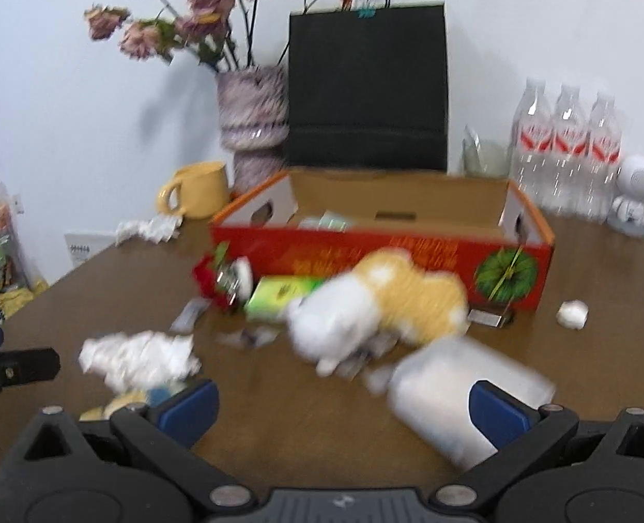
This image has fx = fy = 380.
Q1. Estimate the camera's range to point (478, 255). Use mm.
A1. 311 millimetres

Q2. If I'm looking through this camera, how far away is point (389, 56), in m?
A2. 0.505 metres

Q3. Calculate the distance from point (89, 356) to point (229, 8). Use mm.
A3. 514 millimetres

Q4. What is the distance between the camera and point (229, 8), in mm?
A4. 483 millimetres

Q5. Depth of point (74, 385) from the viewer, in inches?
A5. 10.6 inches

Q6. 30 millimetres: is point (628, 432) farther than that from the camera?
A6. Yes

